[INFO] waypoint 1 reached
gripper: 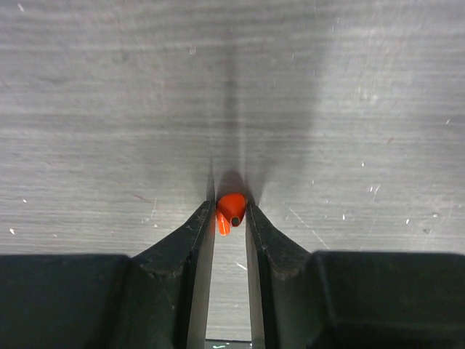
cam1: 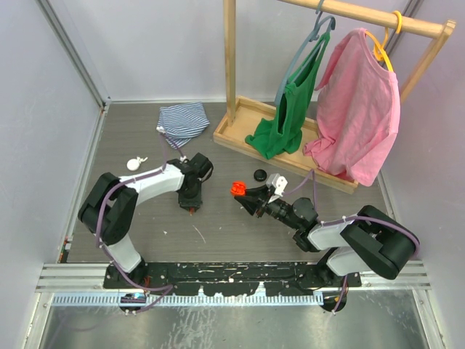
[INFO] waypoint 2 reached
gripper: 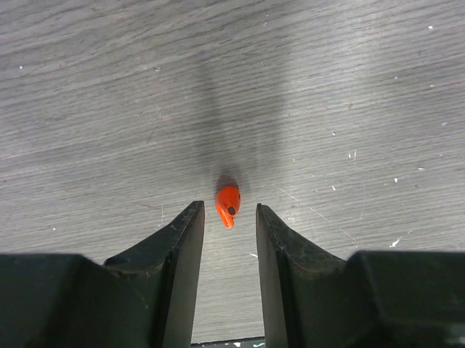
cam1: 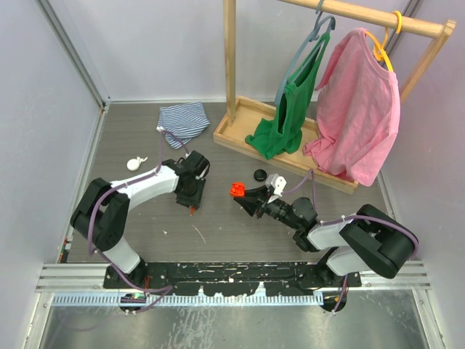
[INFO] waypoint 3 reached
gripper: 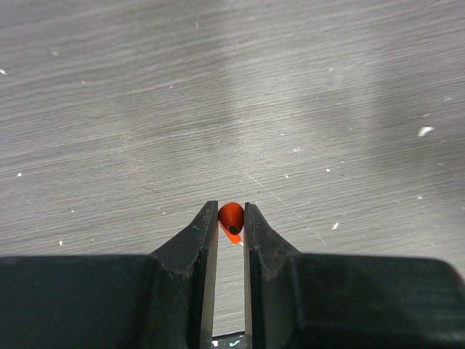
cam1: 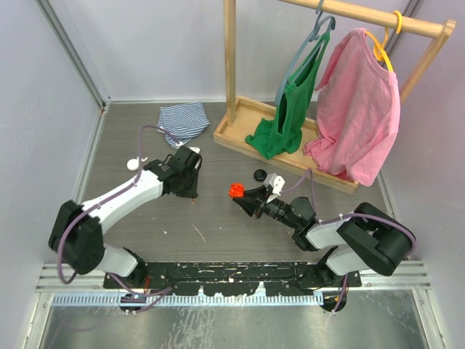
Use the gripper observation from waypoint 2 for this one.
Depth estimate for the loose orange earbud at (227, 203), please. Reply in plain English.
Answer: It's 15.2 centimeters away.
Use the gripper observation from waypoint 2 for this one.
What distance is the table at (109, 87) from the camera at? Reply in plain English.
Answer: About 12.6 centimeters from the camera.
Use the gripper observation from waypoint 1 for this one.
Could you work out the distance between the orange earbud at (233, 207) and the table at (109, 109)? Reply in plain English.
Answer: Around 7.1 centimeters, point to point.
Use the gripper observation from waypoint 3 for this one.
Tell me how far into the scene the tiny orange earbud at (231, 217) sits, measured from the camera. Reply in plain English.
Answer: I'd estimate 13.4 centimeters.
